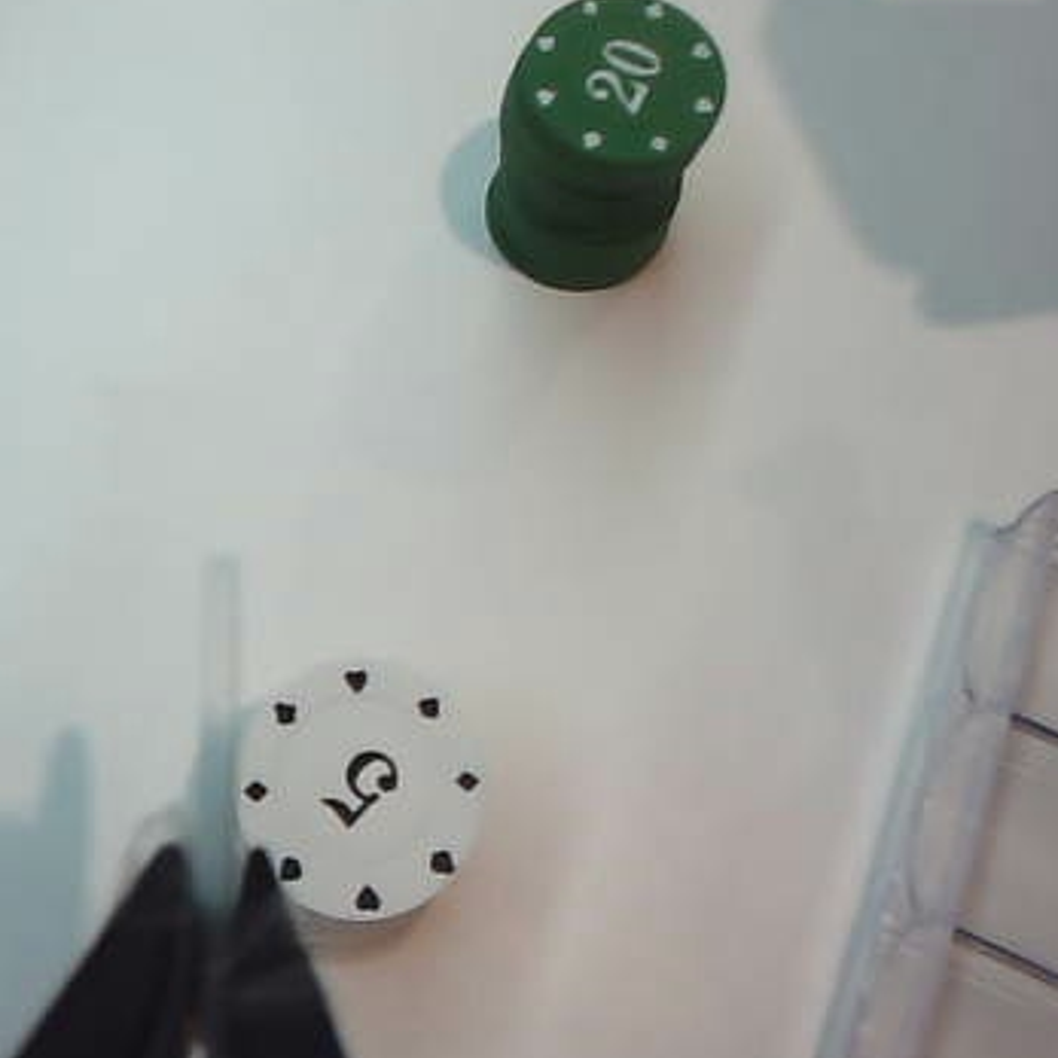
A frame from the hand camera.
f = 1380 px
[INFO] camera range to the chip at x=358, y=782: 0.212 m
[INFO] the chip at x=358, y=782 width across: 0.036 m
